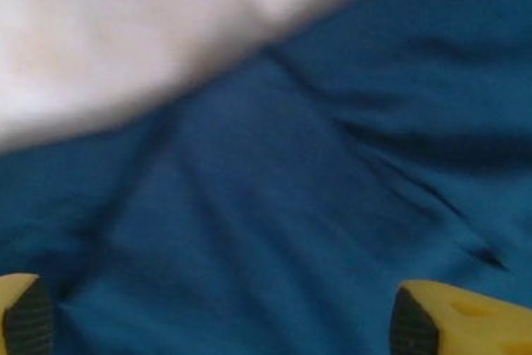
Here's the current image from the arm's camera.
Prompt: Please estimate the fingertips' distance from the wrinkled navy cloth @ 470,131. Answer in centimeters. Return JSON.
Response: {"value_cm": 14.4}

